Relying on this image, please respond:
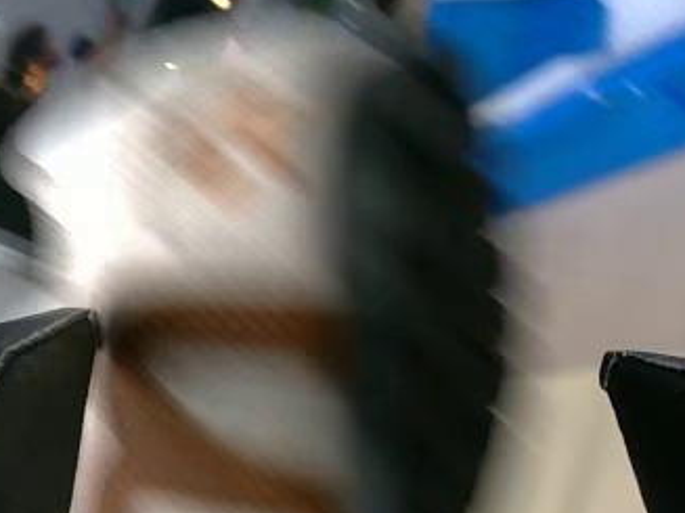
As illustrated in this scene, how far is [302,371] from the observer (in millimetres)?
95

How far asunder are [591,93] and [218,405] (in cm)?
27.0

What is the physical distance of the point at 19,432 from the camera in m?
0.073

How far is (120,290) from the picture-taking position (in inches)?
4.25

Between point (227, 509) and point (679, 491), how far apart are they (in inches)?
2.01

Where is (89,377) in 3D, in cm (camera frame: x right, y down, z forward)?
(-3.2, 1.5, 10.2)

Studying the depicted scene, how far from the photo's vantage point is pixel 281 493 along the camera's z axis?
9.5 cm

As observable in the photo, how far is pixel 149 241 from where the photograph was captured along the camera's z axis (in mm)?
107

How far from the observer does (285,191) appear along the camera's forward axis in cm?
10.1

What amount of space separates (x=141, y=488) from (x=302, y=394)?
29 millimetres

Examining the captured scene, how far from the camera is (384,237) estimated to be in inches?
3.82

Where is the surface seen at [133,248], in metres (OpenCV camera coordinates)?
(-0.027, -0.001, 0.108)

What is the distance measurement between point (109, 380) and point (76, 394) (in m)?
0.012

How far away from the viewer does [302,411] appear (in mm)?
95

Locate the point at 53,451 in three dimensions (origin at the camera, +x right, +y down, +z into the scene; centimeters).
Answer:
(-3.0, 2.0, 8.4)

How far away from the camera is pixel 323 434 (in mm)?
93
